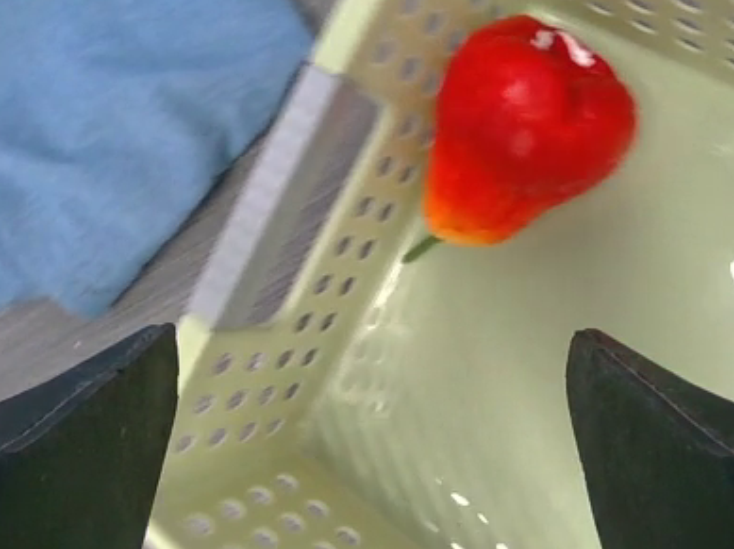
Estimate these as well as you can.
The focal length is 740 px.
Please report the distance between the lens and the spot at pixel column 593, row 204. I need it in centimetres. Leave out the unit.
24.1
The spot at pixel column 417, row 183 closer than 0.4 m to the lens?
yes
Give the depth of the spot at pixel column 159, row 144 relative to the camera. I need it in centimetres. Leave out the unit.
29.1
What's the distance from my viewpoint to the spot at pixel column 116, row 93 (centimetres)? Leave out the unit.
29.5
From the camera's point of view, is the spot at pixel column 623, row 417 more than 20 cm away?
no
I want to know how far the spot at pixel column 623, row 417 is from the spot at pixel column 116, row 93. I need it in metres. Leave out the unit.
0.247
